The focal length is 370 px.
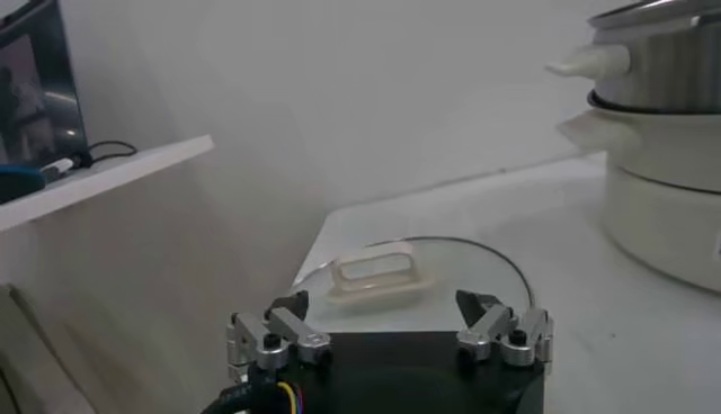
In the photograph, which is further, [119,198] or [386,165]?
[119,198]

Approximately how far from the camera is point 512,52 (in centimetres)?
58.3

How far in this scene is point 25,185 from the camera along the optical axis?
340 mm

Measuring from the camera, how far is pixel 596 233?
0.411 m

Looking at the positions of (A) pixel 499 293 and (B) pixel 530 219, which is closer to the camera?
(A) pixel 499 293

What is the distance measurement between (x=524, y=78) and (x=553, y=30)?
0.252 ft

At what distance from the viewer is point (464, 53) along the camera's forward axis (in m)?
0.590

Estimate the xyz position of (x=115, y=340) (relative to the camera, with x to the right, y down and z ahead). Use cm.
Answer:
(-61.0, 31.8, 89.8)

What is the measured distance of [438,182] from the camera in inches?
26.68

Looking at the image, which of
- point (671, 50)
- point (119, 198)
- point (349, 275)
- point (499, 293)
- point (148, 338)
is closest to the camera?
point (671, 50)

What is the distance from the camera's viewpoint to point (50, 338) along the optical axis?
91.1cm

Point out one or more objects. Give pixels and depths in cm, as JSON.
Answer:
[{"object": "pale handle", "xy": [380, 276], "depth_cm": 38.2}]

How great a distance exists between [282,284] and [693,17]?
0.734 meters

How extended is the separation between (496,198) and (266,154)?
412 millimetres

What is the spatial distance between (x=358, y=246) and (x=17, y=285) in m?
0.873

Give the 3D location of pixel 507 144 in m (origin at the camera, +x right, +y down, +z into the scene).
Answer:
(0.248, -0.114, 0.639)

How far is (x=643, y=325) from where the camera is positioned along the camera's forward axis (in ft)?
0.930

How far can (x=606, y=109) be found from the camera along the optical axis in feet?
1.025
